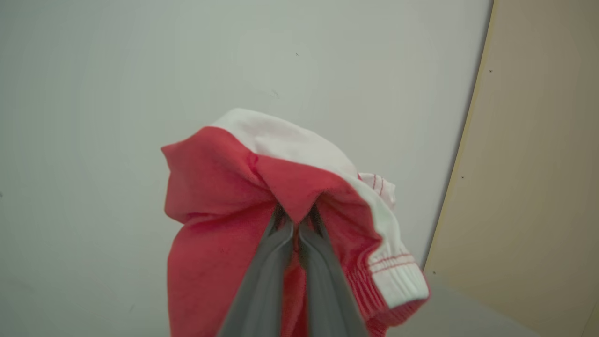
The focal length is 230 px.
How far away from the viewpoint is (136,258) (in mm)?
417

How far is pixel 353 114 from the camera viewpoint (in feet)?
1.79

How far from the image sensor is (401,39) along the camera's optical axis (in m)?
0.55

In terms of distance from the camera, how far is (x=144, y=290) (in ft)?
1.44

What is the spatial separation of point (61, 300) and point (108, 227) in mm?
155

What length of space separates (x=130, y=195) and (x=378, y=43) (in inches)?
23.49

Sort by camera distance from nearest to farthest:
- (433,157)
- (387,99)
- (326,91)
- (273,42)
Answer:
1. (273,42)
2. (326,91)
3. (387,99)
4. (433,157)

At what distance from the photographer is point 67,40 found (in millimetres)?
296

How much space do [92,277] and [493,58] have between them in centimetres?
111.3

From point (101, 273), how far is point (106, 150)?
0.731 feet

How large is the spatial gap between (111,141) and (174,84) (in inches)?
5.31

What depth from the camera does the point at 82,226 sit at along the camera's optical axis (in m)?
0.36

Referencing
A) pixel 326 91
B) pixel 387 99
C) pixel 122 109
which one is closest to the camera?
pixel 122 109

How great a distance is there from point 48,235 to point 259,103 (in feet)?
1.36

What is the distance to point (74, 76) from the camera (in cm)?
31.1

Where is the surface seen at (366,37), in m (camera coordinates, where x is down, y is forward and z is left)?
(-0.329, 0.500, -0.150)

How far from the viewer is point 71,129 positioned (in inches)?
12.83

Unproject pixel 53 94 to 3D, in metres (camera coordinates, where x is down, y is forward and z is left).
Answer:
(-0.130, 0.305, 0.349)

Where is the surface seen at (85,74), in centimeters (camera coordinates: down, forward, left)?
(-16.3, 31.6, 31.0)

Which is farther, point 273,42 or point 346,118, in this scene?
point 346,118

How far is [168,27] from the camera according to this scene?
34.7cm

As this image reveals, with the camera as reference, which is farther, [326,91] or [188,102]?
[326,91]
